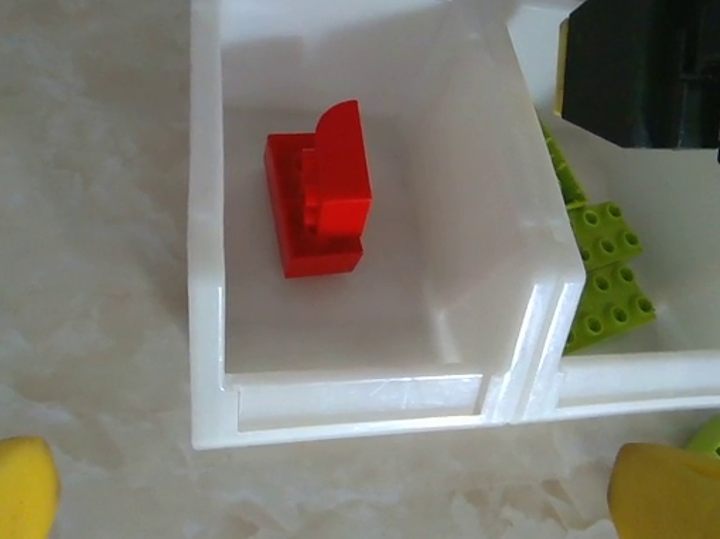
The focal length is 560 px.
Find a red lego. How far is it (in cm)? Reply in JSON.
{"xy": [317, 176], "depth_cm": 21.7}
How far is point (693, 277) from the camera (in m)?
0.263
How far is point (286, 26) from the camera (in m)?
0.242
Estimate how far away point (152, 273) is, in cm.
23.9
